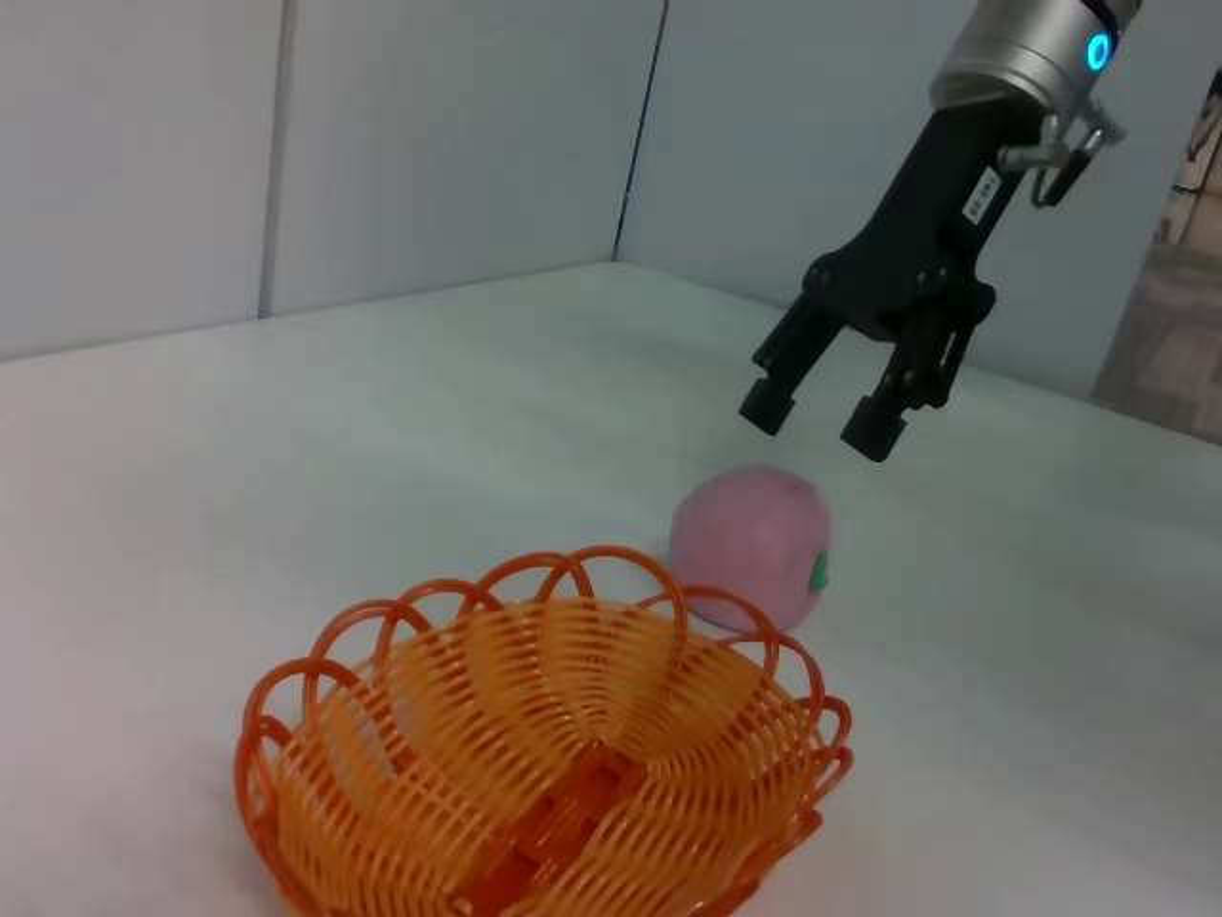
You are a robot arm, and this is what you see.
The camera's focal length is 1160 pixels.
Query: From the camera, how far is the peach?
a) 80.3 centimeters b) 9.4 centimeters c) 39.4 centimeters d) 19.3 centimeters
Result: c
Query: Judging by the image, how wide do you think the peach is?
a) 11.8 centimeters b) 5.6 centimeters
Result: b
Query: What's the depth of the basket in this frame?
a) 42.7 centimeters b) 30.3 centimeters
Result: b
Query: How distant is the basket near (545, 757) from the peach near (753, 545)?
a) 12.2 centimeters b) 4.4 centimeters c) 20.5 centimeters d) 7.3 centimeters
Result: a
